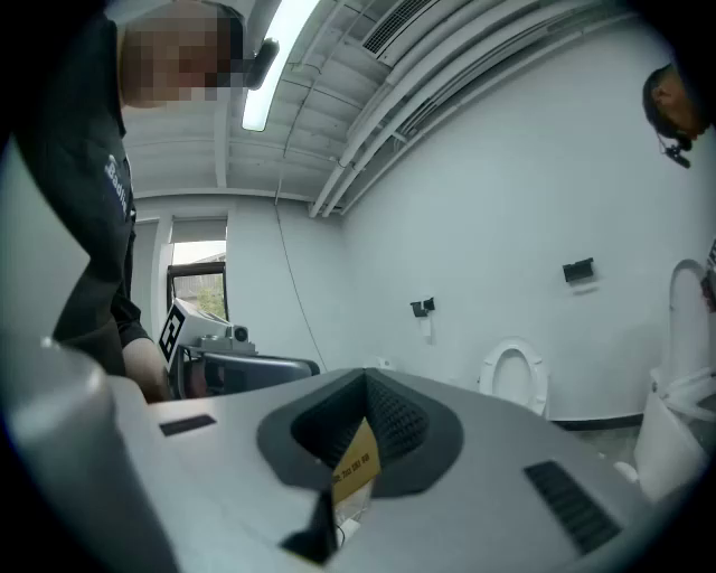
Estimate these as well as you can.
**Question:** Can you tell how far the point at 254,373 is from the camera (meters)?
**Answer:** About 0.109 m

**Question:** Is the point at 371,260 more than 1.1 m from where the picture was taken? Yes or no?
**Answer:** Yes

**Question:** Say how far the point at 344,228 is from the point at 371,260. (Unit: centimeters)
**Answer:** About 80.3 cm

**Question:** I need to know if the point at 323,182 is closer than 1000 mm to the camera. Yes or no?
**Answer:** No

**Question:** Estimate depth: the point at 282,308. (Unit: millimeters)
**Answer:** About 1766 mm

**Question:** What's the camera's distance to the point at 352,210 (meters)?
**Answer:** About 2.224 m

